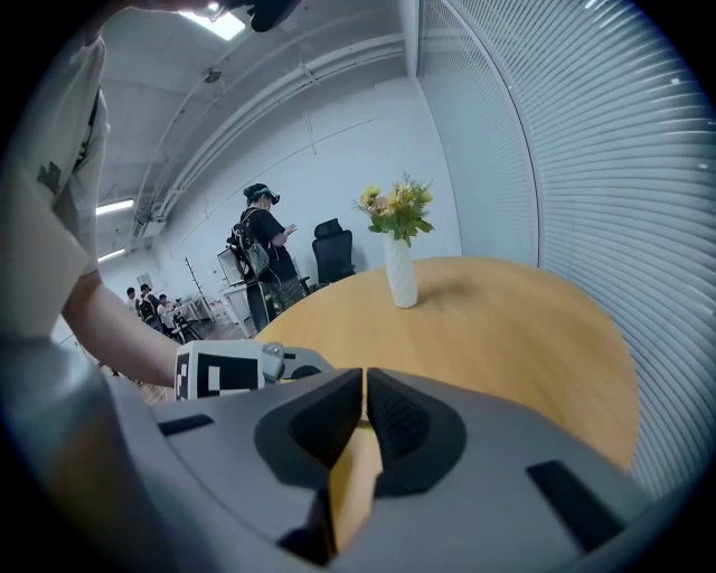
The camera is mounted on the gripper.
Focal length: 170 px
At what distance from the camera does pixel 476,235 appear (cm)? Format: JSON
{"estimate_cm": 118.8}
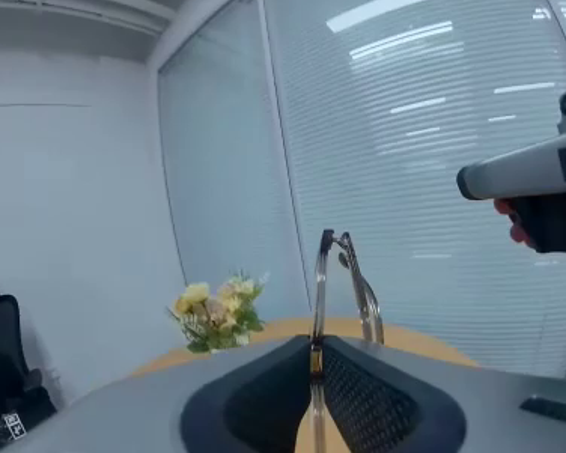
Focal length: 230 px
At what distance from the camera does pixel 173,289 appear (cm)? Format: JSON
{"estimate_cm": 168.9}
